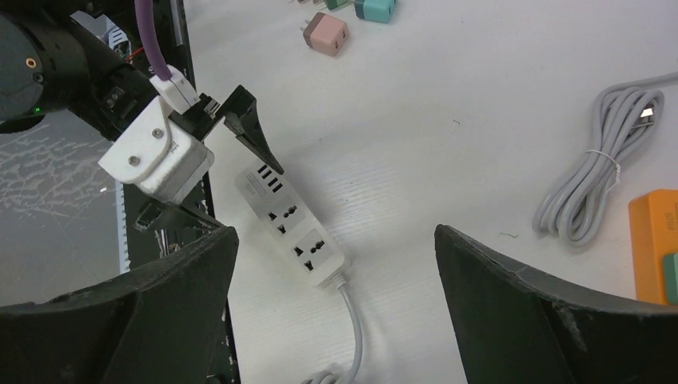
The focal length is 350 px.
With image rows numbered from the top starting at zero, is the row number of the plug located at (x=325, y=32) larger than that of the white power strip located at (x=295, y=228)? no
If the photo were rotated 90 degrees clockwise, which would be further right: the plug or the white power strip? the plug
